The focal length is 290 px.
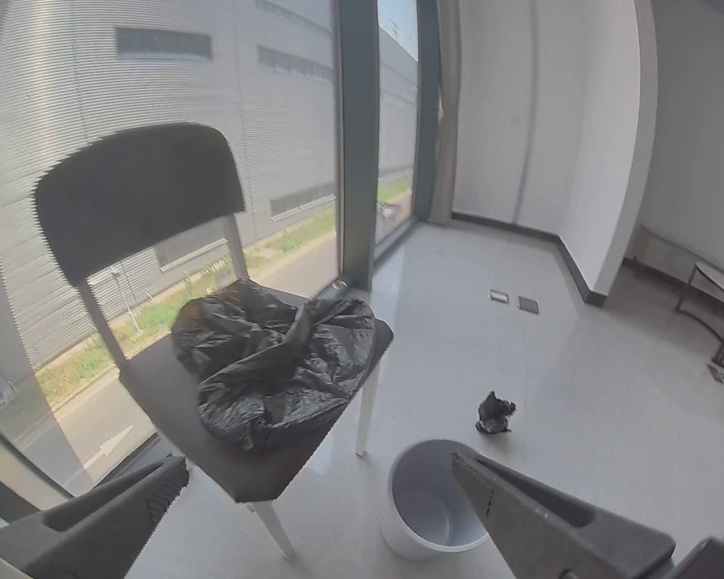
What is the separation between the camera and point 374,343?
431 millimetres

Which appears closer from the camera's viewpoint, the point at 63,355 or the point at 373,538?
the point at 63,355

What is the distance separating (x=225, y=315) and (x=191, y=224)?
21.4 centimetres

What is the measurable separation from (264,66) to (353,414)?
1136 mm

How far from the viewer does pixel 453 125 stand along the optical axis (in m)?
2.288

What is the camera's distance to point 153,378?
0.349 meters

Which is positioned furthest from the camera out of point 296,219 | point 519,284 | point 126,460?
point 519,284

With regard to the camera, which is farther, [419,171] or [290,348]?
[419,171]

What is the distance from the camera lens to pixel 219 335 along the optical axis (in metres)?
0.378

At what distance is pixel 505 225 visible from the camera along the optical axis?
2730 millimetres

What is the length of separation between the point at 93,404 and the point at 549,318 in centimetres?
189.8

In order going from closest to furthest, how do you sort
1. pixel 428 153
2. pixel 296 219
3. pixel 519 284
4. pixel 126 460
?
1. pixel 126 460
2. pixel 296 219
3. pixel 519 284
4. pixel 428 153

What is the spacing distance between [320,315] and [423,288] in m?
1.199

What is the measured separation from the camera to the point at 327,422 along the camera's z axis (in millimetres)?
339

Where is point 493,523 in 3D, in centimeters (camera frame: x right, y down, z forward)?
(4.3, 6.7, 6.5)

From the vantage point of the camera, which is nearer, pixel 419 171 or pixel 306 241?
pixel 306 241

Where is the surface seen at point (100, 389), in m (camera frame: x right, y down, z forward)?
(-0.590, 0.218, 0.451)

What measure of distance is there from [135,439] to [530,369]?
1404 mm

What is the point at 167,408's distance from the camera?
1.005 feet

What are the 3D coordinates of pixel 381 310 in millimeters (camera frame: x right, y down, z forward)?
(93, 99, 1378)

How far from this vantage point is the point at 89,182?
0.287m

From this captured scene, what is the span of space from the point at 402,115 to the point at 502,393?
6.258ft

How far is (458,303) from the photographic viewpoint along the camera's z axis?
1482 millimetres
